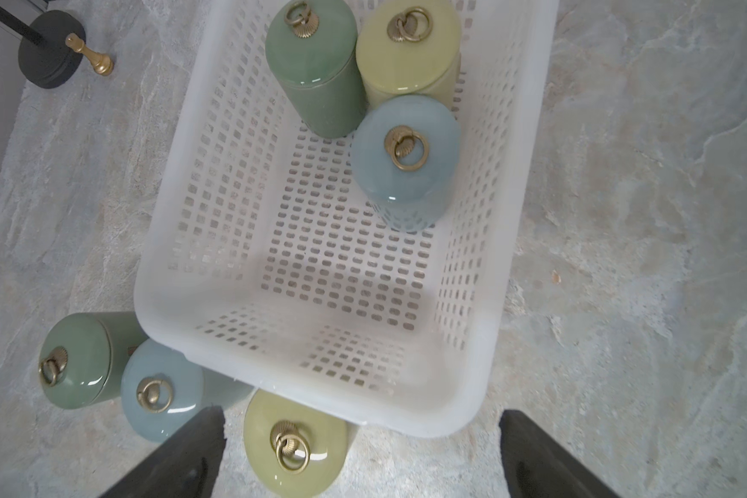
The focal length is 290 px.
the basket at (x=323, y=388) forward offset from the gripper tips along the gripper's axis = 2.8 inches.
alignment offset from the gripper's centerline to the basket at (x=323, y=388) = Left by 1.0 inches / down by 2.8 inches.
